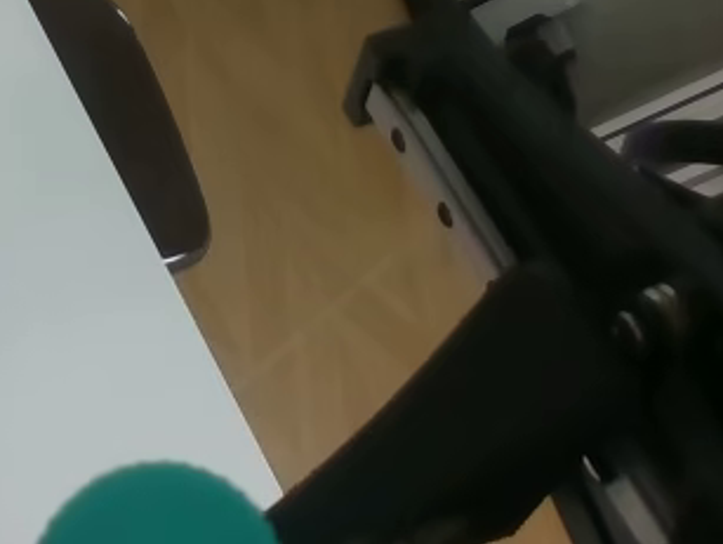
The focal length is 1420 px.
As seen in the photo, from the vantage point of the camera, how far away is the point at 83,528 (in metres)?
0.12

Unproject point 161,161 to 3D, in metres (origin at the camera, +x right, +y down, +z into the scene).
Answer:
(-0.175, -0.097, 1.241)

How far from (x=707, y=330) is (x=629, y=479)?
0.02m

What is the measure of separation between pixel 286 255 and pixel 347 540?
2.34 m

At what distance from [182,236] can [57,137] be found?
2.136 feet

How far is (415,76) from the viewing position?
220 millimetres

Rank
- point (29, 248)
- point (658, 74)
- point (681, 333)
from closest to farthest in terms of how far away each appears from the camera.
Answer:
point (681, 333) < point (29, 248) < point (658, 74)

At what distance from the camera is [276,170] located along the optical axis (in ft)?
8.61

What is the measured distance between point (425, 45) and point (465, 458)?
67mm

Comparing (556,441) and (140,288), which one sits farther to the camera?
(140,288)

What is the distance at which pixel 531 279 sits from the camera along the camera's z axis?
19.9 cm

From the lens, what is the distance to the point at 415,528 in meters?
0.19

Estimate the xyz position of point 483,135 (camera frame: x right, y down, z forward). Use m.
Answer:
(0.018, -0.021, 0.216)

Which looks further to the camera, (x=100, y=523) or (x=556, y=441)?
(x=556, y=441)

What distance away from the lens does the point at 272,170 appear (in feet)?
8.55

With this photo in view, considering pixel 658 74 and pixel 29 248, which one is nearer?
pixel 29 248

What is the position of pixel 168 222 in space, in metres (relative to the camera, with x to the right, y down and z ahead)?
(-0.165, -0.042, 1.214)

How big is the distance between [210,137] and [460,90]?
224.9 cm

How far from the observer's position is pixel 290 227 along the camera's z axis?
2586mm

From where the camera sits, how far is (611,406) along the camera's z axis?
0.20 m

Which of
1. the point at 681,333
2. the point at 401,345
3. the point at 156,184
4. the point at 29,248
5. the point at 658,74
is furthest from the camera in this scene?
the point at 658,74

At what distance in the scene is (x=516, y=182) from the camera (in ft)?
0.70

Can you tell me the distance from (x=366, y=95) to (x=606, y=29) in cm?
402.2
